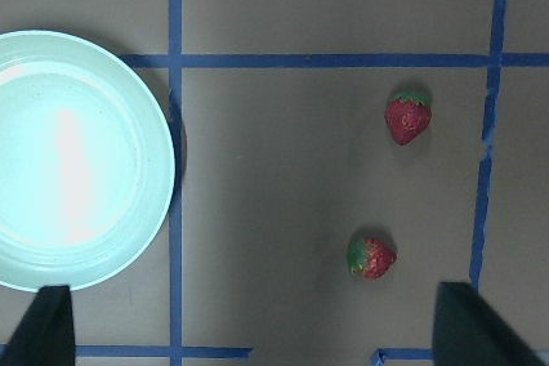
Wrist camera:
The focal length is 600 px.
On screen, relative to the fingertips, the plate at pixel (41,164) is higher.
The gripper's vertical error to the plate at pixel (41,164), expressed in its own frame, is 0.03 meters down.
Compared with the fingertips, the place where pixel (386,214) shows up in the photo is higher.
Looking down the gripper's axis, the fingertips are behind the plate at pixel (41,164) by 0.30 meters.
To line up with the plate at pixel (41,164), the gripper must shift left.
